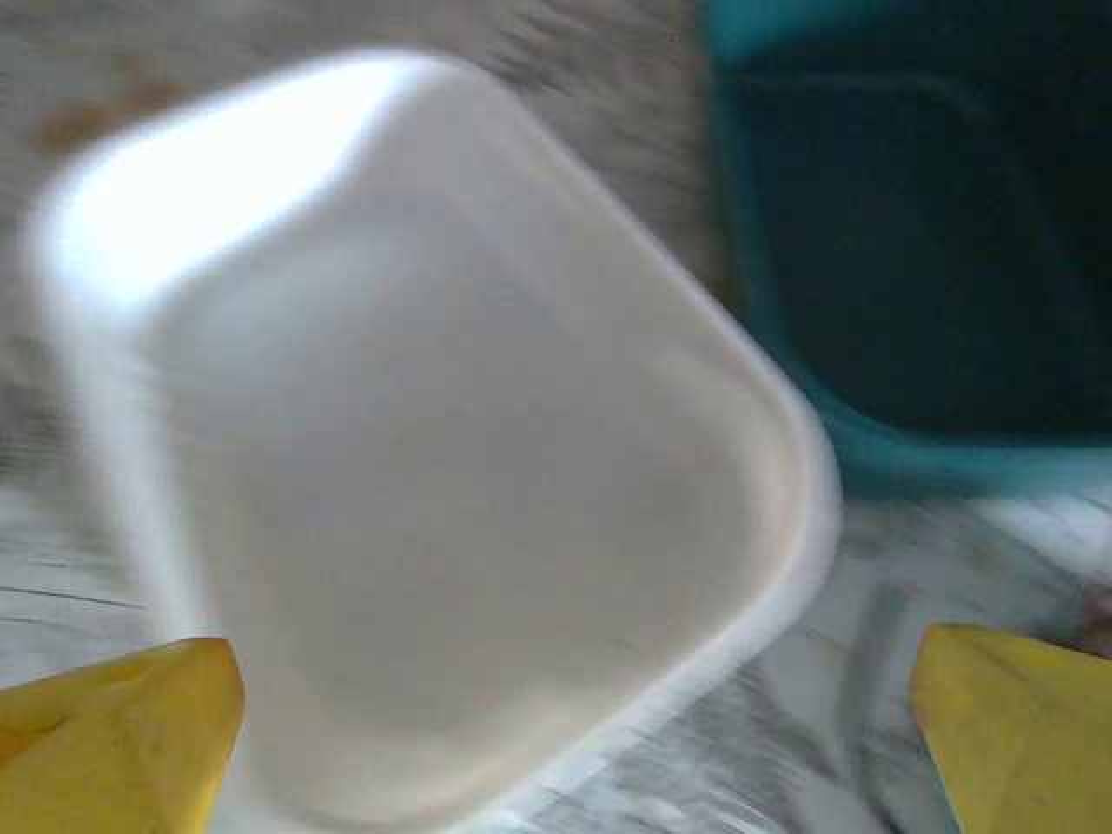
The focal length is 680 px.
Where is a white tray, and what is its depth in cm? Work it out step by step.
Pixel: (435, 504)
Opposite edges: (276, 75), (597, 767)
Apparent size = √((597 - 276)² + (767 - 75)²) = 763 px
Physical size ≈ 25.7 cm
Distance = focal length · physical size / apparent size = 680 · 25.7 / 763 = 22.9 cm
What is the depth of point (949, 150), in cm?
30.8
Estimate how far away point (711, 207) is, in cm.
29.9
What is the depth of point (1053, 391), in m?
0.248
